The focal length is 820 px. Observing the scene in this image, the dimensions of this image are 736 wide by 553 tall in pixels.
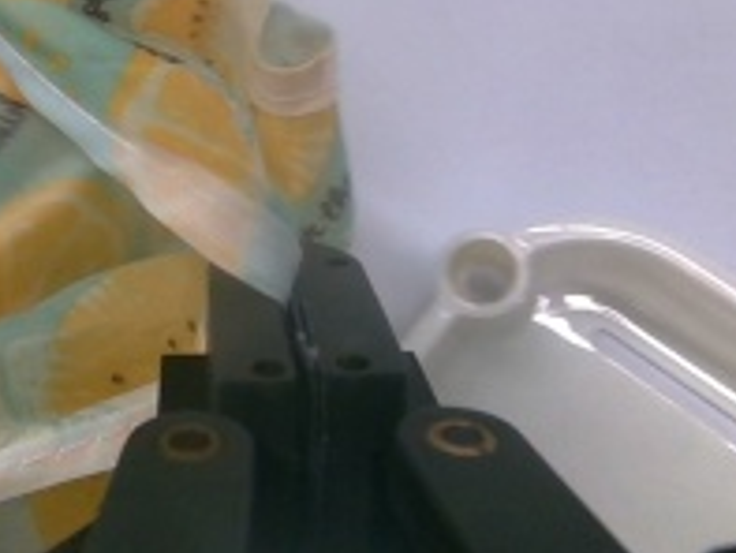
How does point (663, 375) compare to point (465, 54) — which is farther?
point (465, 54)

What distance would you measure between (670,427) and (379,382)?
4.68 inches

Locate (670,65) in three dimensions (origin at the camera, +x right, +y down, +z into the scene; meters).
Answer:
(0.066, -0.047, 0.197)

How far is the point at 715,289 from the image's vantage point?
15.1 cm

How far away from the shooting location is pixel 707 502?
0.585 ft

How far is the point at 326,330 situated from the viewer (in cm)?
8.8

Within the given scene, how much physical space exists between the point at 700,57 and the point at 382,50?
71 millimetres

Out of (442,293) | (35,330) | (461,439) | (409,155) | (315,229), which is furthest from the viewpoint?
(409,155)

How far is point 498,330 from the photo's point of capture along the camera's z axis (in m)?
0.18

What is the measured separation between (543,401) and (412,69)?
0.279ft

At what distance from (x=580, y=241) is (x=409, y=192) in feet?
0.18

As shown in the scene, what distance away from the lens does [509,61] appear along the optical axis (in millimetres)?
203

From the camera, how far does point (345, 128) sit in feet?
0.68

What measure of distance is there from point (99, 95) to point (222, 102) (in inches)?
0.60

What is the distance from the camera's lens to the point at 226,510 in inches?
2.44

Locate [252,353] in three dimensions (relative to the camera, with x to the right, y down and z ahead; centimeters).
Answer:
(-1.2, 0.8, 8.4)

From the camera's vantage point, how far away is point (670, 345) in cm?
18.3

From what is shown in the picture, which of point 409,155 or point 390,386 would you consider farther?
point 409,155

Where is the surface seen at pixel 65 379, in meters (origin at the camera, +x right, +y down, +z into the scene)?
(-0.038, 0.013, 0.099)

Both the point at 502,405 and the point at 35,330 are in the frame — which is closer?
the point at 35,330

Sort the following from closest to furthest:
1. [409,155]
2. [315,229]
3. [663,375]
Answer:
1. [315,229]
2. [663,375]
3. [409,155]

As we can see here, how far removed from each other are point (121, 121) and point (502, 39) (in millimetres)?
132

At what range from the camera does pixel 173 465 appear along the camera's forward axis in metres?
0.07
